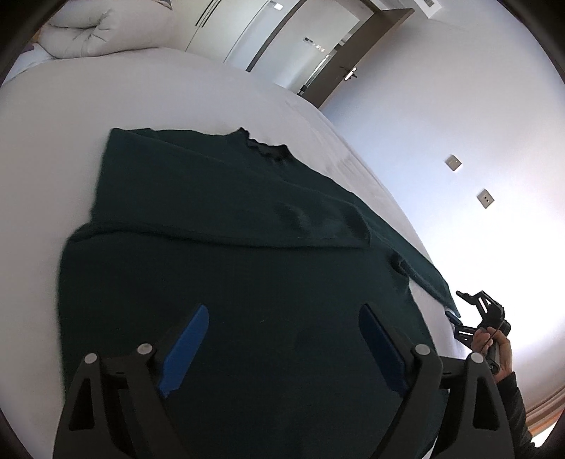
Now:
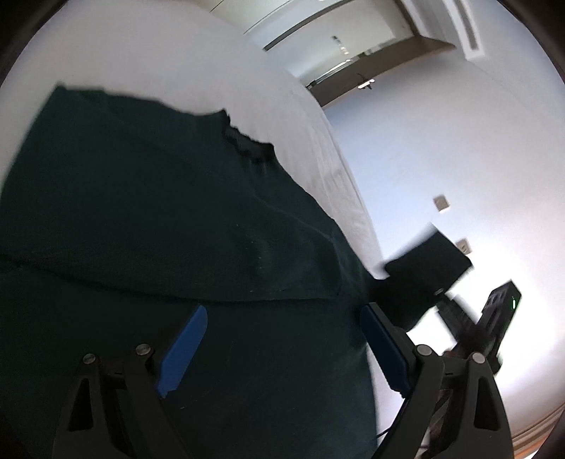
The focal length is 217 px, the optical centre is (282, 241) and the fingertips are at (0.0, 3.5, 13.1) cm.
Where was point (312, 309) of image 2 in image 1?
[349, 255]
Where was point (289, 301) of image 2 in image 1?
[329, 248]
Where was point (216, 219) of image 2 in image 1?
[259, 197]
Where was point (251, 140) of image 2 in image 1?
[268, 146]
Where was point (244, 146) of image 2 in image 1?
[265, 151]
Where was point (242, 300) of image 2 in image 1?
[291, 246]
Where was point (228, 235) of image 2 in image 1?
[270, 206]
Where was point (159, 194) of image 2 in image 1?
[216, 186]
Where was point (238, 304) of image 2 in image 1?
[288, 249]
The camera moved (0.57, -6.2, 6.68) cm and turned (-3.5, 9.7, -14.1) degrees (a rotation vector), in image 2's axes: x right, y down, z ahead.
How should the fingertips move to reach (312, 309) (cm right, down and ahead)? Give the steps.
Same point in image 1: (349, 255)
Lens distortion: small
With the camera's turn undone = (349, 255) rotated by (3.5, -9.7, 14.1) degrees = (307, 252)
Shift in y = 252 - 309 = -57 px
Pixels from centre = 252 - 241 = 11 px
Depth = (focal length × move down - pixels from centre × move ahead) / shift = (217 × (-6.2) - 11 × 6.68) / (-57) = (-1345.4 - 73.48) / (-57) = -1418.88 / (-57) = 24.9 cm
Right of the camera ≈ 3.6 cm
Down from the camera ≈ 8.1 cm
Offset = (right, down, depth) - fingertips = (3.6, 8.1, 24.9) - (0.0, 3.5, 13.1) = (3.6, 4.6, 11.8) cm
Between the fingers? no
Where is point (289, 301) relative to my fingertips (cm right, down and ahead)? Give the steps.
Same point in image 1: (329, 248)
Lens distortion: small
With the camera's turn undone = (329, 248) rotated by (3.5, -9.7, 14.1) degrees = (290, 241)
Shift in y = 241 - 301 = -60 px
Pixels from centre = 241 - 241 = 0 px
Depth = (focal length × move down - pixels from centre × move ahead) / shift = (217 × (-6.2) - 0 × 6.68) / (-60) = (-1345.4 - 0) / (-60) = -1345.4 / (-60) = 22.4 cm
Right of the camera ≈ 0.8 cm
Down from the camera ≈ 6.4 cm
Offset = (right, down, depth) - fingertips = (0.8, 6.4, 22.4) - (0.0, 3.5, 13.1) = (0.8, 2.9, 9.3) cm
Between the fingers? no
